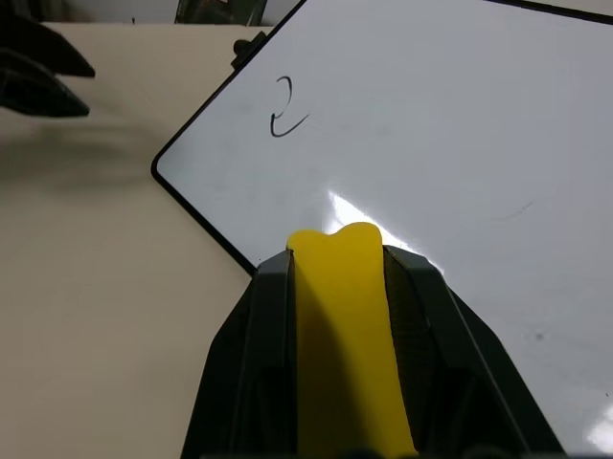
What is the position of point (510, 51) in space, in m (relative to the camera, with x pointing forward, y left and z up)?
(0.186, -0.105, 0.089)

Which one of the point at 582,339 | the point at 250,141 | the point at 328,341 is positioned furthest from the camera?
the point at 250,141

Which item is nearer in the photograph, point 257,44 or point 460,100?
point 460,100

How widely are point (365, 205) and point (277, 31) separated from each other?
6.03 inches

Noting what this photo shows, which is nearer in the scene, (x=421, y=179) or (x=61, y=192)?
(x=421, y=179)

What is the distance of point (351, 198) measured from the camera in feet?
0.610

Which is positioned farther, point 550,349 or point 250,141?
point 250,141

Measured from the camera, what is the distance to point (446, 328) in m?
0.066

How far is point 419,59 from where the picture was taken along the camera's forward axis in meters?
0.205

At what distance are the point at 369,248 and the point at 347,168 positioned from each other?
4.02 inches

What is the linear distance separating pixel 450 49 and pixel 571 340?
0.503 feet

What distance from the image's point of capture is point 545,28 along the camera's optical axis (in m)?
0.185

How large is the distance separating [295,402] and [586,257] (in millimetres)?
132

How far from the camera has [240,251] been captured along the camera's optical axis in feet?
0.646

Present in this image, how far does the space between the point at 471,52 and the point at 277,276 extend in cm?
17.8

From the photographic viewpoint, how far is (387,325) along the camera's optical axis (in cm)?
9.0

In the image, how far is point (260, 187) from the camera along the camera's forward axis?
20.8 cm

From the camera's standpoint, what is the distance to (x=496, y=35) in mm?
193

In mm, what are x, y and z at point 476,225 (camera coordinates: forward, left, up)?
(159, -74, 2)

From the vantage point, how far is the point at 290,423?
64 millimetres

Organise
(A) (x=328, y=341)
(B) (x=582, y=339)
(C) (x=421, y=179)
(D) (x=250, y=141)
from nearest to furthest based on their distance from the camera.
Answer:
(A) (x=328, y=341) < (B) (x=582, y=339) < (C) (x=421, y=179) < (D) (x=250, y=141)

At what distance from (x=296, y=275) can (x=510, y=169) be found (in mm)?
121

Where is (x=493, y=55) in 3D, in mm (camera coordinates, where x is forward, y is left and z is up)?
(189, -97, 88)
